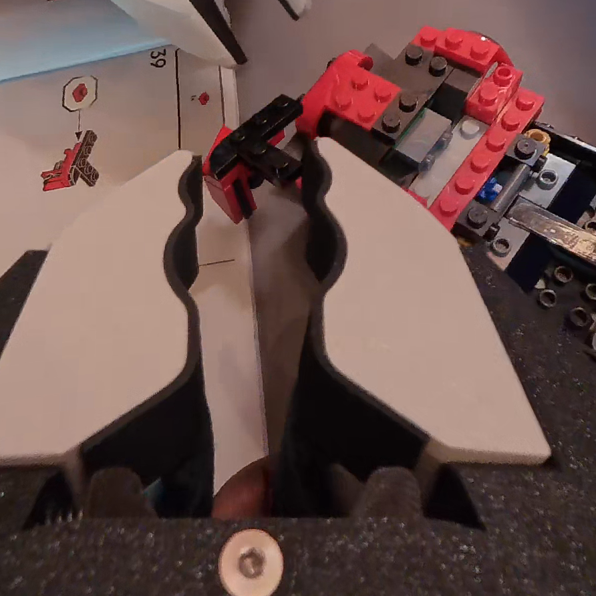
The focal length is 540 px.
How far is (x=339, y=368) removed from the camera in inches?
2.99

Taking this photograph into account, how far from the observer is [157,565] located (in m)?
0.055

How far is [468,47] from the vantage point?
14.5 cm

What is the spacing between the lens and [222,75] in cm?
18.4

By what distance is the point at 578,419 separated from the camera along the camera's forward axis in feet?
0.241

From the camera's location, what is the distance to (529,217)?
0.490 feet

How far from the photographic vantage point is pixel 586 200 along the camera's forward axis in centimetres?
15.2

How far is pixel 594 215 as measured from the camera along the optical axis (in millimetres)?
154
